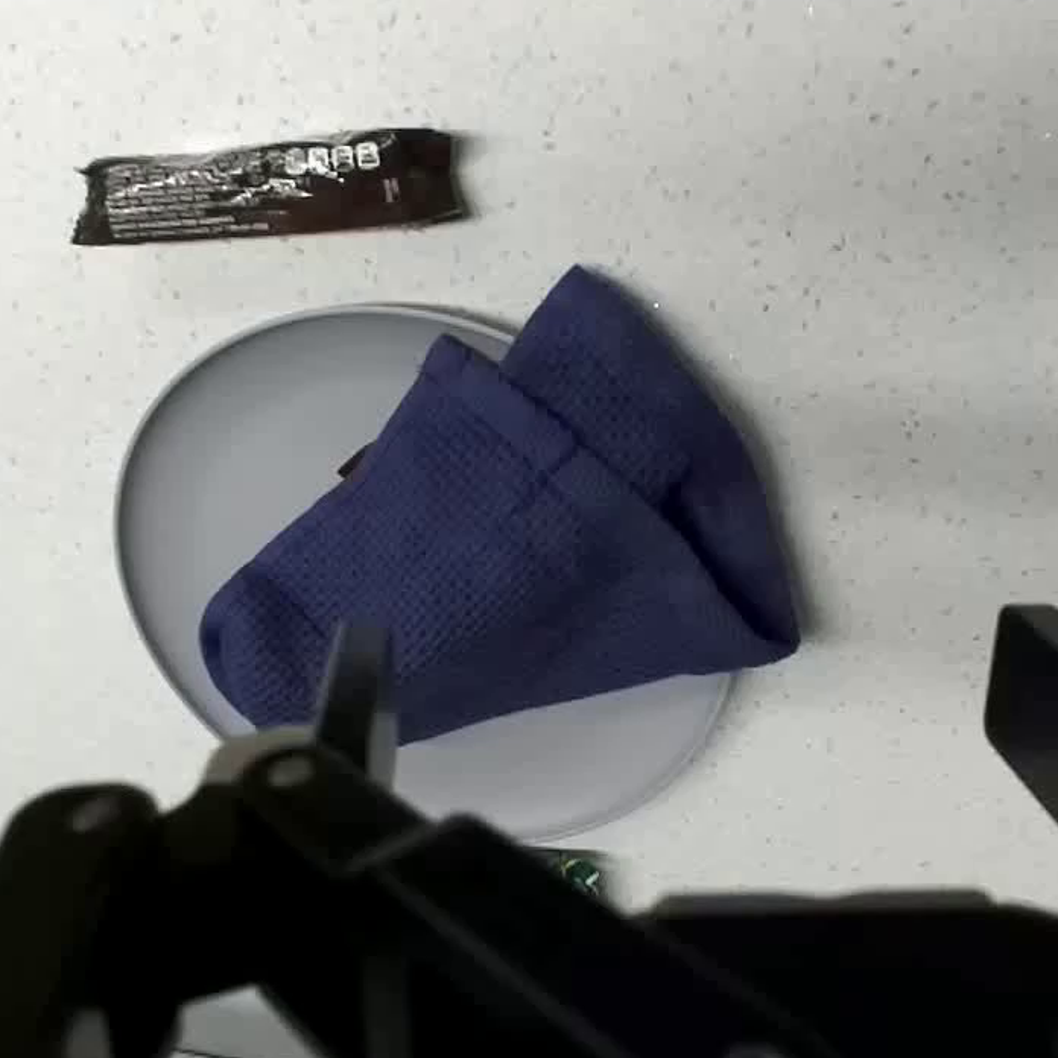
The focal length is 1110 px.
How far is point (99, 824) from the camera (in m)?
0.10
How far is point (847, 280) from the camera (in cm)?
36.5
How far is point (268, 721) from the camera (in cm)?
43.0
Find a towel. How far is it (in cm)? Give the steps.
Pixel: (544, 532)
Edge pixels: (254, 557), (745, 449)
Apparent span = sqrt((745 - 254)**2 + (557 - 449)**2) = 503 px
Actual span ~ 18.4 cm
Distance from the camera = focal length * actual span / apparent span = 1110 * 18.4 / 503 = 40.6 cm
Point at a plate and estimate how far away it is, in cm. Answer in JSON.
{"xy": [281, 400], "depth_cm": 43.3}
